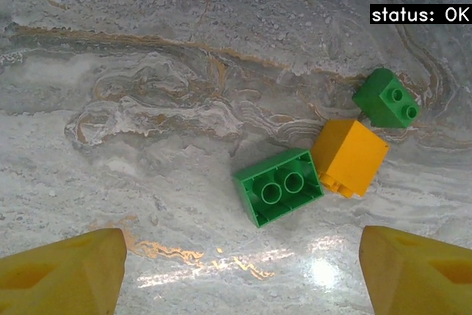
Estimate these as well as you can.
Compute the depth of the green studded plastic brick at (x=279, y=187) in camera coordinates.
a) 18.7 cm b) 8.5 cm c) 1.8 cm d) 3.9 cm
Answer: a)
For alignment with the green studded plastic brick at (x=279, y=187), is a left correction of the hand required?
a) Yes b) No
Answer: b)
